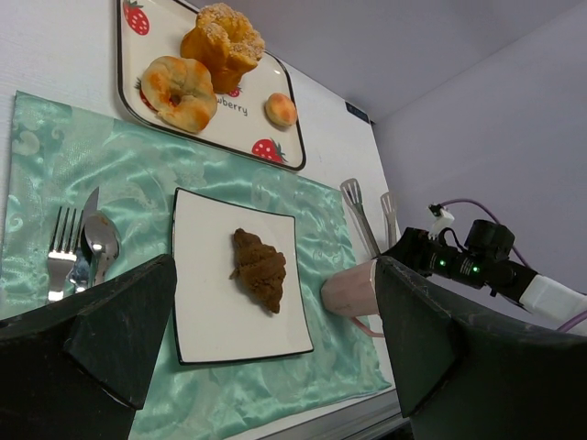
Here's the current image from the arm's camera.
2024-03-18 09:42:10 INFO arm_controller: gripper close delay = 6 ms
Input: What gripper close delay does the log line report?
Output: The log line reports a gripper close delay of 6 ms.
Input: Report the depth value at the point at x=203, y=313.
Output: 17.0 inches
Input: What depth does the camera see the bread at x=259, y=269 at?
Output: 18.9 inches
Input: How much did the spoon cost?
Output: The photo doesn't show what the spoon cost, so I can't tell.
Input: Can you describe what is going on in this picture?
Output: A table is set with a shiny green cloth, a fork, a knife, a spoon and a white plate with a brown croissant on it. Behind it, a tray decorated with strawberries holds several baked goods. Dark gripper fingers reach in from the bottom, and another robot arm is visible on the right beside a pinkish cup and some tongs.
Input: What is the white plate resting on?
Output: A shiny green cloth
